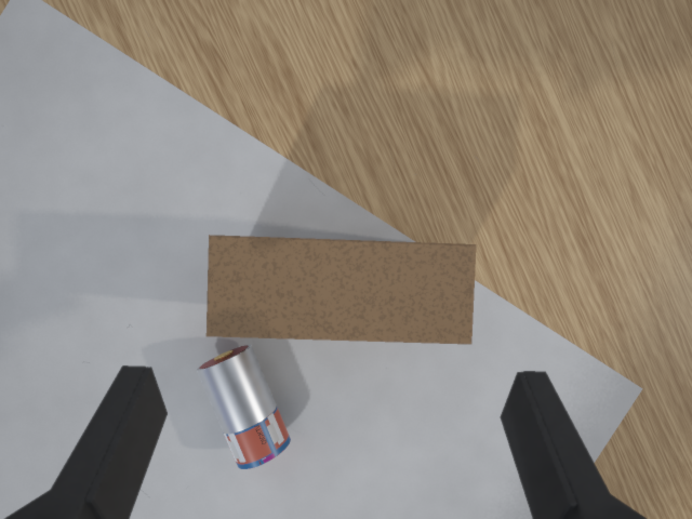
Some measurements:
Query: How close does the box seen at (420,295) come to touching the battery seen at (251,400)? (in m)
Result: 0.020
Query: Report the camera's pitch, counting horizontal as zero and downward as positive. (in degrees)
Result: 88
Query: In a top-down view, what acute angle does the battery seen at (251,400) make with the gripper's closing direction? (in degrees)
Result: 67
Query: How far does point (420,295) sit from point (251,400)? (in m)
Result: 0.119
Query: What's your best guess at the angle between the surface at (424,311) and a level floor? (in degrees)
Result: 0
